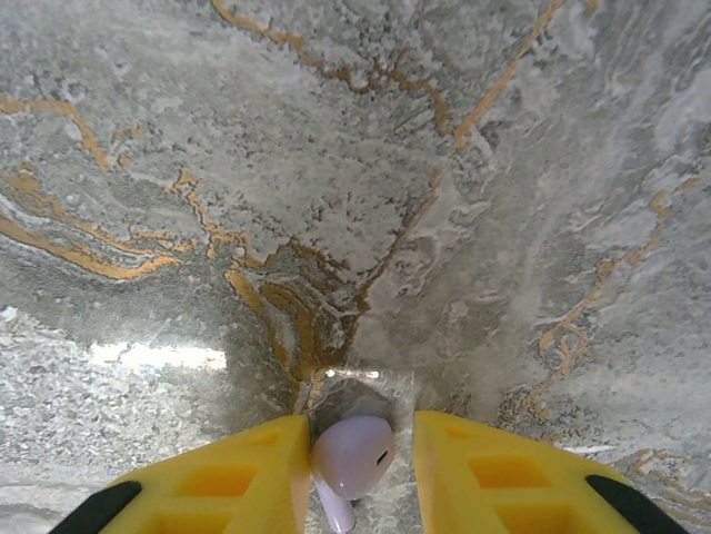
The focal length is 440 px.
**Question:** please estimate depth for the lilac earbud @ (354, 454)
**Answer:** 8.3 cm

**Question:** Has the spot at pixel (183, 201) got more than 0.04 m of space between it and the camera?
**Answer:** yes

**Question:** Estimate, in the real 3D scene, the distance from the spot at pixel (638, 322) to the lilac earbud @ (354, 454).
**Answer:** 6.0 cm

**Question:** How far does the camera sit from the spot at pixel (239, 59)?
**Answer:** 6.7 cm

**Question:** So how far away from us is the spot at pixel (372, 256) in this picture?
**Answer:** 7.8 cm

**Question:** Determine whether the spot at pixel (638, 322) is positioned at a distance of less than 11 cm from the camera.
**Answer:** yes

